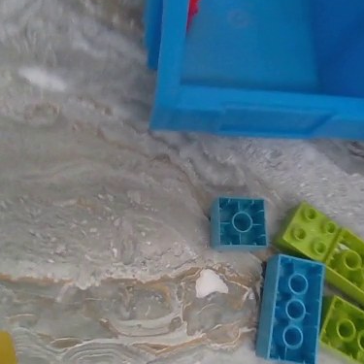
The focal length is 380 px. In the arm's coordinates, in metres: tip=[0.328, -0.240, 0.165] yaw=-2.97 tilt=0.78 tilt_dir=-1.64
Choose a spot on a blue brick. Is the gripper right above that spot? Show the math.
Blue brick: at (291, 308)
Going straight down, the gripper lands at: (141, 339)
Error right in the image: about 0.092 m
Error up in the image: about 0.019 m
Image right, in the arm's axes = (cos(yaw), sin(yaw)) = (cos(-2.97), sin(-2.97)) = (-0.985, -0.171)
Image up, in the arm's axes = (-sin(yaw), cos(yaw)) = (0.171, -0.985)
Move = error right * image right + error up * image up = 0.092 * (-0.985, -0.171) + 0.019 * (0.171, -0.985) = (-0.087, -0.034) m
New position = tip + move = (0.328, -0.240) + (-0.087, -0.034) = (0.241, -0.274) m
Distance to move = sqrt((-0.087)^2 + (-0.034)^2) = 0.093 m
Lined up (within 0.02 m)? 0.093 >= 0.02, so no
